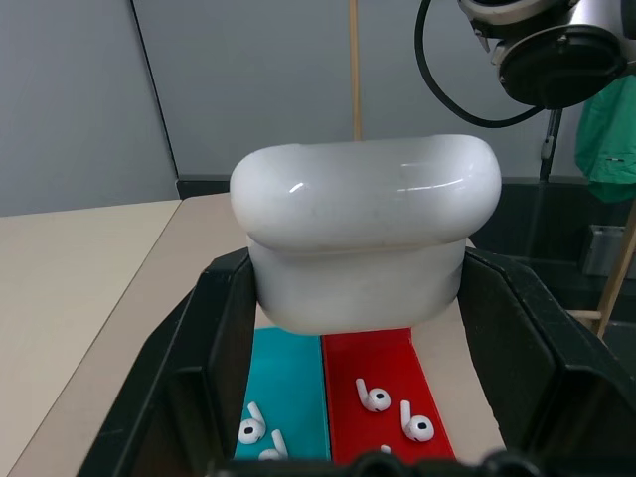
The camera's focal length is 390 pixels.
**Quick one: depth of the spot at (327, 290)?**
The depth is 3.4in.

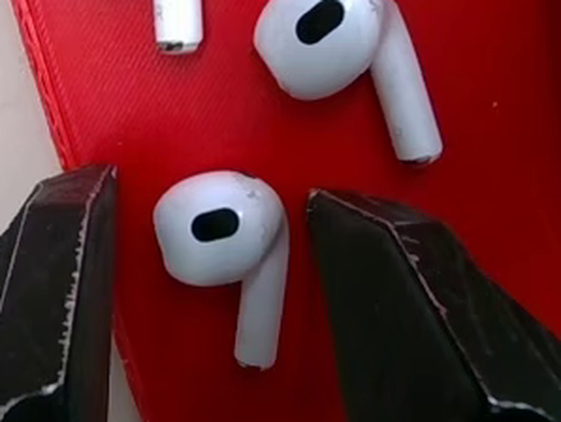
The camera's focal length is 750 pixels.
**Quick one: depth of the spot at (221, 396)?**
The depth is 4.3in.

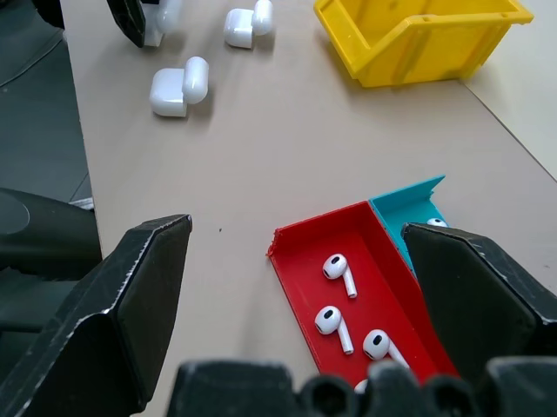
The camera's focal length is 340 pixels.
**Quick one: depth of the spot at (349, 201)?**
The depth is 10.3in.

